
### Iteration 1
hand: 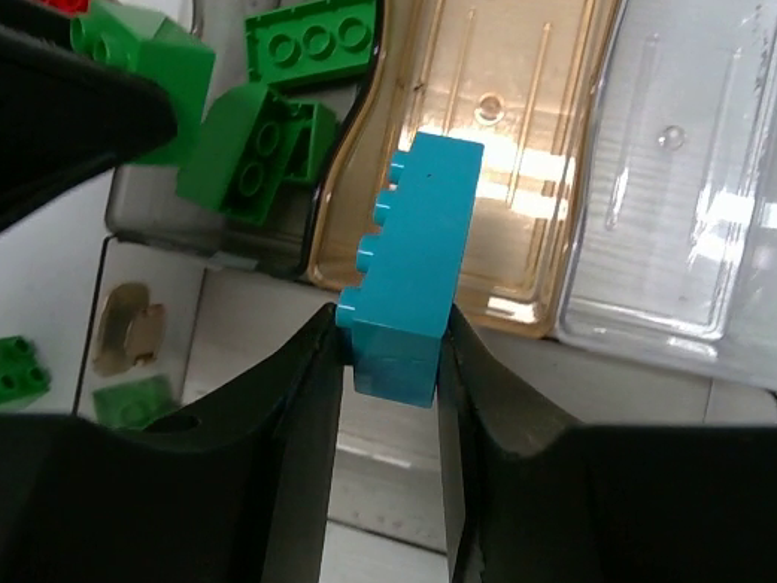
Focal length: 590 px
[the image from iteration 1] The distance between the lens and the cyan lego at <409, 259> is 12.8 cm.

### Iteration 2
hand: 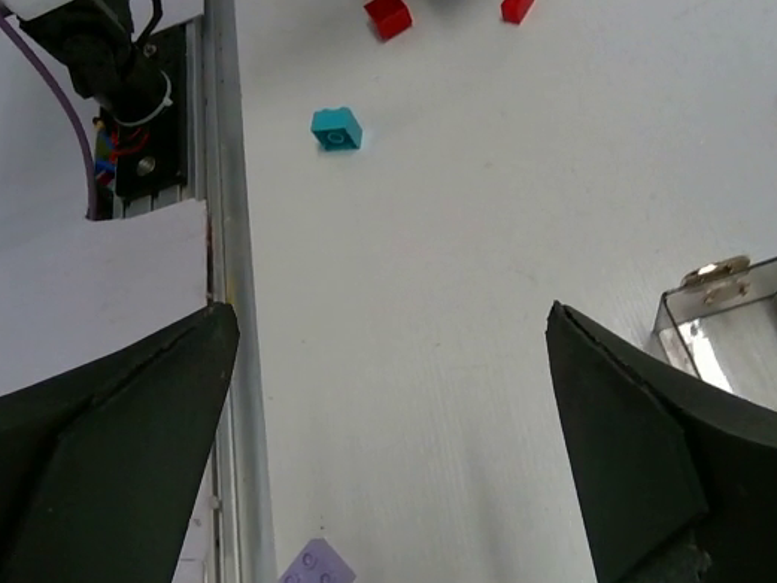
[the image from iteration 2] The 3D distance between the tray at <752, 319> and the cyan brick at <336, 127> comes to 32.5 cm.
